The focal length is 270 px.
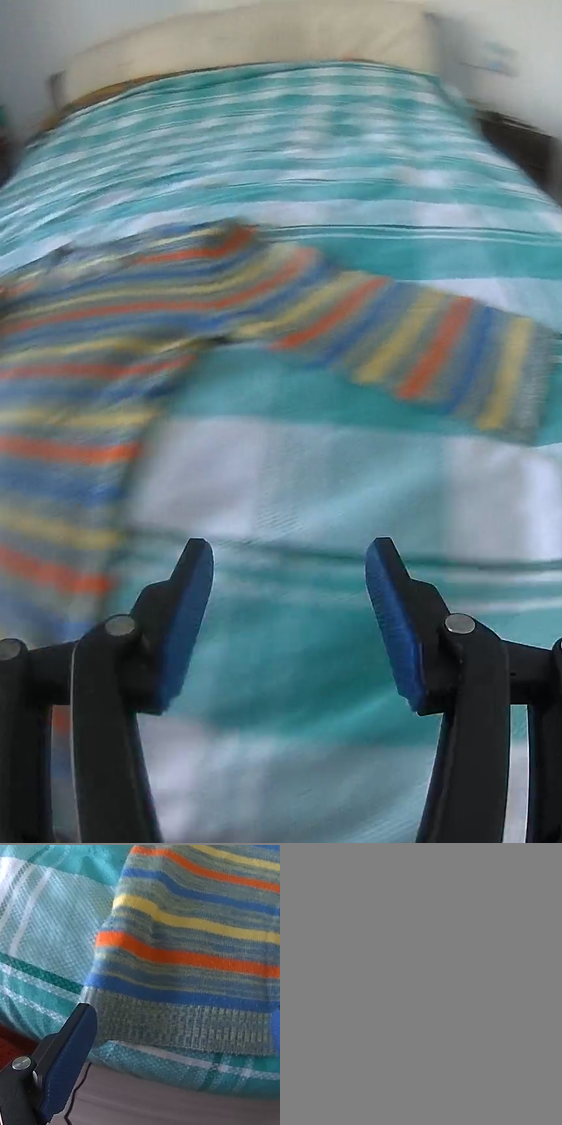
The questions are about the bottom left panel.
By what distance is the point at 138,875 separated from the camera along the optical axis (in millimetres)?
180

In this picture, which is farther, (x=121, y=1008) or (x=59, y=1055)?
(x=121, y=1008)

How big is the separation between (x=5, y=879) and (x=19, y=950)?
0.06m

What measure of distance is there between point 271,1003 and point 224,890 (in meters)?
0.09

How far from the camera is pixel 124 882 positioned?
0.18 metres

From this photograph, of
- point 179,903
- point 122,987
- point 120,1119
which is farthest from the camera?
point 120,1119

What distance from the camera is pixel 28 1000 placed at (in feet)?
0.55

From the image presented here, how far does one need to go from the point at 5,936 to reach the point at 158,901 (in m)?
0.11

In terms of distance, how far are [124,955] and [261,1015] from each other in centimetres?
9.2

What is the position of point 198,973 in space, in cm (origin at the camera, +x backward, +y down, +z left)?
(-16.5, -0.7, -3.6)

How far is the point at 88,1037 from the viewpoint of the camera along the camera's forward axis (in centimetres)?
10.9

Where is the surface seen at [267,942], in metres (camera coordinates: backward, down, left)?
(-0.172, -0.028, -0.089)

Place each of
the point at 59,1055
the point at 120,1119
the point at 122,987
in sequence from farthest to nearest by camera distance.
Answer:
1. the point at 120,1119
2. the point at 122,987
3. the point at 59,1055

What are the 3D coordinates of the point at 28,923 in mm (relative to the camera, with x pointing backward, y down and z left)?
(-169, -38, 77)

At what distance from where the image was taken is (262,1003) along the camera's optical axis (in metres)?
0.16

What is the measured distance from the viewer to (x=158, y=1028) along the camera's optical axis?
0.16 m

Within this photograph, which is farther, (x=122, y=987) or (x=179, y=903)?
(x=179, y=903)

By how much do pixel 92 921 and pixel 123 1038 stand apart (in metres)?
0.08

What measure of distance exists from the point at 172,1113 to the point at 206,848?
0.56 meters

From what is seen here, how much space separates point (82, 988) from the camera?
165 millimetres

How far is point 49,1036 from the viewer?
0.308 ft

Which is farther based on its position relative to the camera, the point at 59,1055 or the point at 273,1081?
the point at 273,1081

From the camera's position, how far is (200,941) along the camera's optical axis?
0.17 metres
